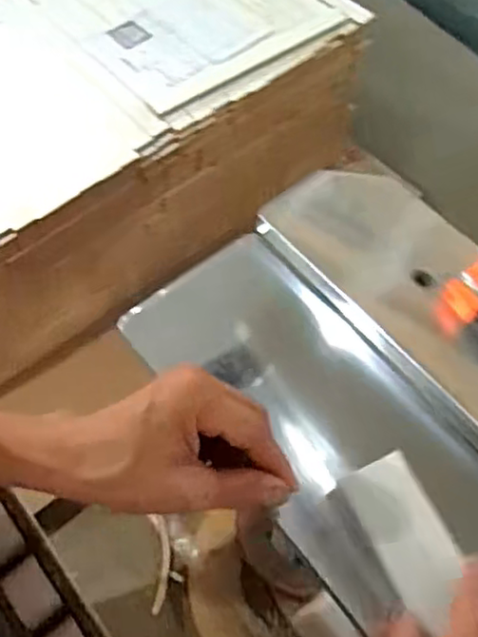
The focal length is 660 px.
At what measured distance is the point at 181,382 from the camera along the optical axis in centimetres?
37.0

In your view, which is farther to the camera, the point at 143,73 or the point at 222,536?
the point at 222,536

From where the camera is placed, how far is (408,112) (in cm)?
209.0

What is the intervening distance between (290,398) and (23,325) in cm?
54.2

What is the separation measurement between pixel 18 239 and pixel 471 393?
2.290 feet

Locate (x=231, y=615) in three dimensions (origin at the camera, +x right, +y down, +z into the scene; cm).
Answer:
(-2.3, 52.1, 125.7)

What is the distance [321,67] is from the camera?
125.6 cm

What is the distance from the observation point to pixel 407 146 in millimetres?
2177

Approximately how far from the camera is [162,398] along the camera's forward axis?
366mm

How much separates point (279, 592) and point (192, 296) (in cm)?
71.2

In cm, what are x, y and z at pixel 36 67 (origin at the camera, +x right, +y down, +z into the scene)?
(-38.1, -47.4, 116.0)

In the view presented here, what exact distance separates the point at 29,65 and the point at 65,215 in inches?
15.75

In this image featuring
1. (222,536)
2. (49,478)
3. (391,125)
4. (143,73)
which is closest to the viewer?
(49,478)

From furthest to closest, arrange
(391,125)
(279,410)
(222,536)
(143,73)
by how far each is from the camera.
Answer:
(391,125)
(222,536)
(143,73)
(279,410)

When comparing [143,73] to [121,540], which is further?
[121,540]

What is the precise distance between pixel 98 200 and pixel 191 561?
2.266 feet

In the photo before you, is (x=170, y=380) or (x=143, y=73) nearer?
(x=170, y=380)

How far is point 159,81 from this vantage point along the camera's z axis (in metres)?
1.093

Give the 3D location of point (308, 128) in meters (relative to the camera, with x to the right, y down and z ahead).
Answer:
(0.139, -0.392, 1.343)

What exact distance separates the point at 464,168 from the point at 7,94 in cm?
147.5

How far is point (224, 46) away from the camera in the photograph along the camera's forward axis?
3.754ft

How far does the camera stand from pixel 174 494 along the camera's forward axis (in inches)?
14.30

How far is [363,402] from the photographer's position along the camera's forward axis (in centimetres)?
78.5
